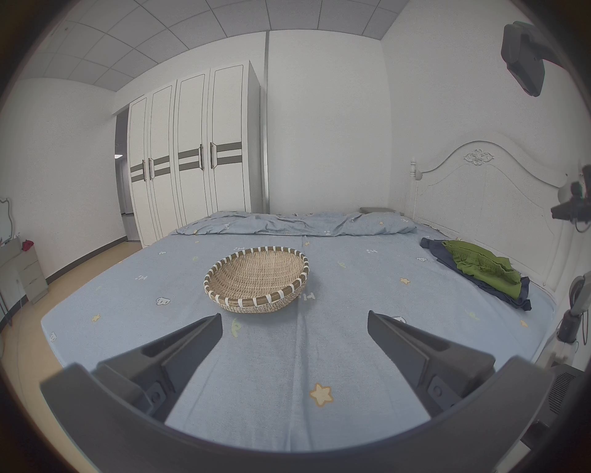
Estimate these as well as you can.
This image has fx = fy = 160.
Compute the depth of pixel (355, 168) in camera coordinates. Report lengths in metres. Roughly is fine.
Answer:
Approx. 1.76 metres
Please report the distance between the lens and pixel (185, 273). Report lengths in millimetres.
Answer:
Approx. 502 millimetres
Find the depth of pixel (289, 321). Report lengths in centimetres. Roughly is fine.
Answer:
Approx. 32 centimetres
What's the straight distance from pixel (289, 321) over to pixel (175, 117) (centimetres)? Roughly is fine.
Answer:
Approx. 196 centimetres
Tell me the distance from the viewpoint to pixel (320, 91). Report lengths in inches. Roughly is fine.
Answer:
Approx. 58 inches
